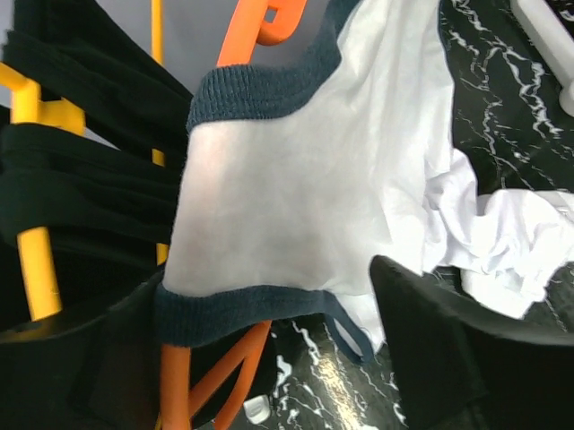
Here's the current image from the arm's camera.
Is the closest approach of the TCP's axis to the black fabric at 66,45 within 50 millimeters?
no
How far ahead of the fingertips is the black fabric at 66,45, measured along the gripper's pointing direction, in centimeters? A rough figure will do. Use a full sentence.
The remaining forward travel before the fingers are even with the black fabric at 66,45 is 5 centimeters.
